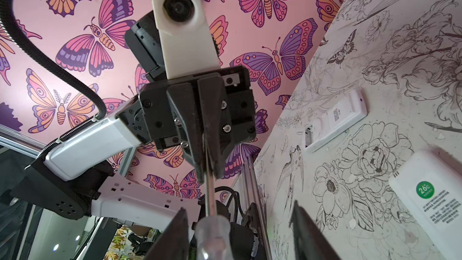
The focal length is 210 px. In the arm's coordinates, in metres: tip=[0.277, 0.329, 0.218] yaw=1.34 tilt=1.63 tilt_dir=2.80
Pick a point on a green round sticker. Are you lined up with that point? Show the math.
Green round sticker: at (426, 191)
Going straight down, the gripper lands at: (237, 220)
Error right in the picture ≈ 0.031 m
Error up in the picture ≈ 0.087 m
Picture right, in the arm's axes = (cos(yaw), sin(yaw)) = (cos(1.34), sin(1.34)) = (0.229, 0.973)
Picture up, in the arm's axes = (-sin(yaw), cos(yaw)) = (-0.973, 0.229)
Move = error right * picture right + error up * picture up = 0.031 * (0.229, 0.973) + 0.087 * (-0.973, 0.229) = (-0.078, 0.050) m
Target = tip + move = (0.277, 0.329) + (-0.078, 0.050) = (0.199, 0.379) m
Length of the move = sqrt((-0.078)^2 + 0.050^2) = 0.093 m
Lined up (within 0.02 m)? 0.093 >= 0.02, so no
